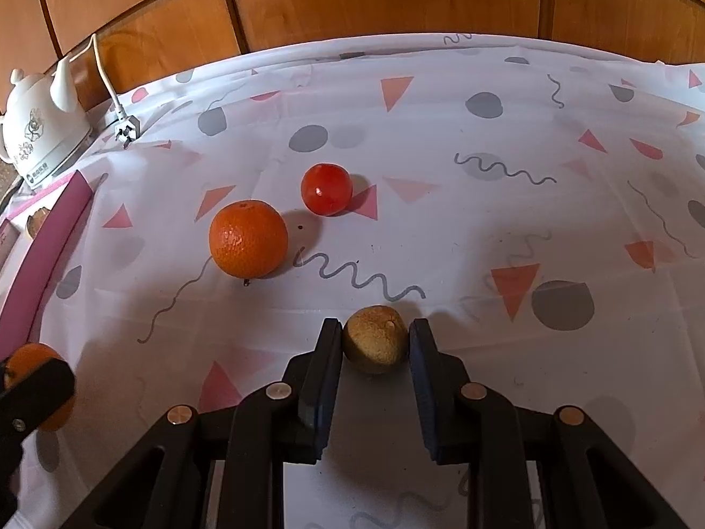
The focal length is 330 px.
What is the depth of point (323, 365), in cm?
9.0
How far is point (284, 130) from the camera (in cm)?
24.6
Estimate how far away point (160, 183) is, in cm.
21.8
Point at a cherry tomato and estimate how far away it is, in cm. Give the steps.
Position in the image: (327, 184)
Endpoints: (326, 163), (326, 216)
Size in the image = 216 − 163 = 53 px
Real size ≈ 2.8 cm
Depth = focal length × real size ÷ size in the image = 330 × 2.8 ÷ 53 = 17.4 cm
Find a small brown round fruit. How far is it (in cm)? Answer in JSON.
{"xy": [374, 334], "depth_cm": 11.0}
